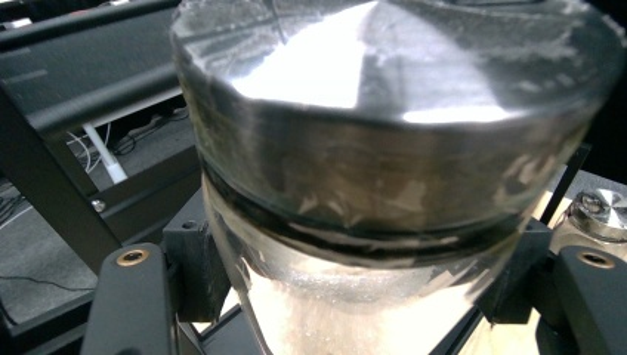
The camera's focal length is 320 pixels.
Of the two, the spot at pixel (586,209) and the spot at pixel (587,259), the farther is the spot at pixel (586,209).
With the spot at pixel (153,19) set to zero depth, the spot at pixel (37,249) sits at 1.179 m.
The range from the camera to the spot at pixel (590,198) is 0.296 m.
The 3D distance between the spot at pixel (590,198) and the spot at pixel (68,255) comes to 1.634 m.
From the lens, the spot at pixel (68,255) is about 1.298 m away.
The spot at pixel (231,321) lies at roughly 0.345 m from the camera.
